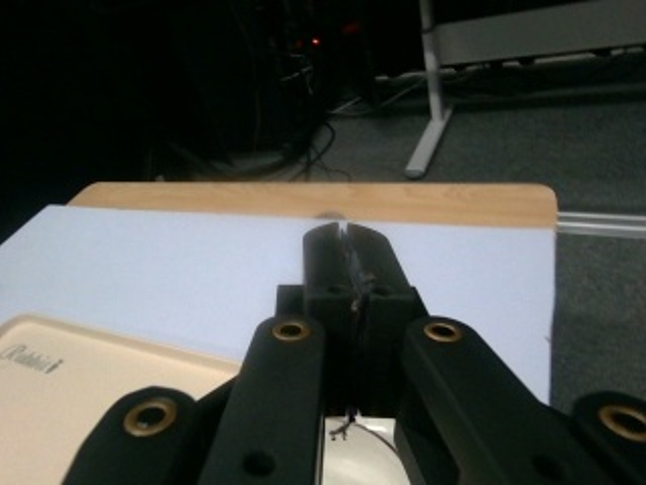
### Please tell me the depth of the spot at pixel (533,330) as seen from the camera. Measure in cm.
35.5 centimetres.

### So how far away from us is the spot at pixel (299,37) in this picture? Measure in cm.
206.4 centimetres.

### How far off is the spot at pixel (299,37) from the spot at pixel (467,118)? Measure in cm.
86.9 centimetres.

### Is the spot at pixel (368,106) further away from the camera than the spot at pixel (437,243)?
Yes.

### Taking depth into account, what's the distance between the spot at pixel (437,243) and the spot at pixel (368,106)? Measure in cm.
182.1 centimetres.

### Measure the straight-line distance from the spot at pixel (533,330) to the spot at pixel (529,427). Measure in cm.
33.5 centimetres.

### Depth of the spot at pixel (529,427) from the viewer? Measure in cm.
5.5 centimetres.

